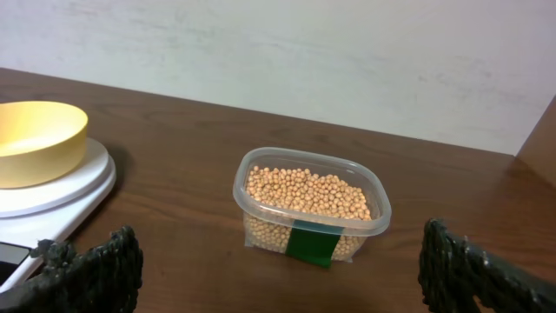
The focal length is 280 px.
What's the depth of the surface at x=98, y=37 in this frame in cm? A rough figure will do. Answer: 55 cm
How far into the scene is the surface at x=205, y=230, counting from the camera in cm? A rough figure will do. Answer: 31 cm
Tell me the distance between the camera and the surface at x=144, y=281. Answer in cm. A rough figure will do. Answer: 25 cm
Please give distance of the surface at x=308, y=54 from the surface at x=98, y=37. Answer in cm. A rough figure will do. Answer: 41 cm
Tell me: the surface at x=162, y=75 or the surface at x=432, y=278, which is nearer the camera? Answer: the surface at x=432, y=278
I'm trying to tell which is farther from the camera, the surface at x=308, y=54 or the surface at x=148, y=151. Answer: the surface at x=308, y=54
